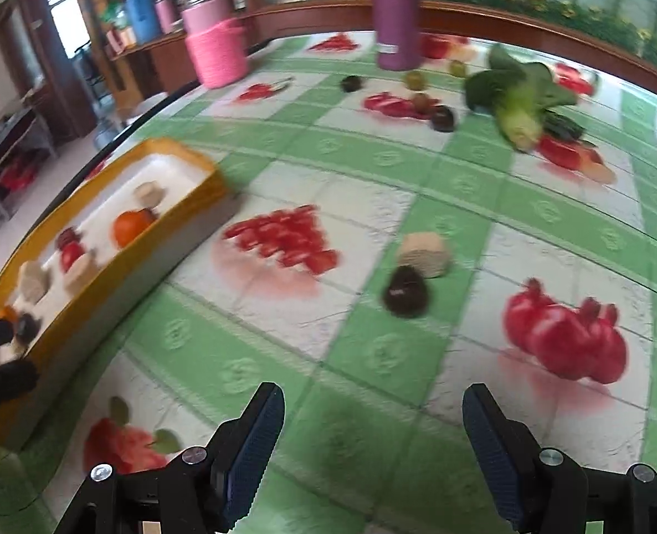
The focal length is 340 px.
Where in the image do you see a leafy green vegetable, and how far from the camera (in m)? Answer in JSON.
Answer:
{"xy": [517, 102], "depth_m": 0.252}

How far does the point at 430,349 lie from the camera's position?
0.170m

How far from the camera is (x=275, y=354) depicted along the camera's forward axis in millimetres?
183

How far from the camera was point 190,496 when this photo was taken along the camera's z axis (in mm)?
58

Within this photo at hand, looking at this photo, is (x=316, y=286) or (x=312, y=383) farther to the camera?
(x=316, y=286)

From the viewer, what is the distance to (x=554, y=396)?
0.460 feet

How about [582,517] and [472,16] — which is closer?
[582,517]

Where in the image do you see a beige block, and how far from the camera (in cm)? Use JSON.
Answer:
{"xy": [425, 254], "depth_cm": 17.9}

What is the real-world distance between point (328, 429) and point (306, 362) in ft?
0.128

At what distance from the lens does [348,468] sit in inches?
5.54

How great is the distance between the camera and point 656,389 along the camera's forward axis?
0.122 meters

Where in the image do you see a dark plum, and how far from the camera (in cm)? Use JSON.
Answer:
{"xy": [406, 292], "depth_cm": 17.2}

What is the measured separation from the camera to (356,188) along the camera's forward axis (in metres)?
0.253

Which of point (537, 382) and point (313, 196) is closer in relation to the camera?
point (537, 382)

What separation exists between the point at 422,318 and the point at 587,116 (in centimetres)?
36.6

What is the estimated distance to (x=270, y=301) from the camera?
8.07 inches

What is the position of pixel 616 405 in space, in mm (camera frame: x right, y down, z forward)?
(158, 74, 126)

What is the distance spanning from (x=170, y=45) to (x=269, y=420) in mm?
1735

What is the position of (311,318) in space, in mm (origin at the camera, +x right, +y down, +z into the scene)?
(-10, 29, 193)
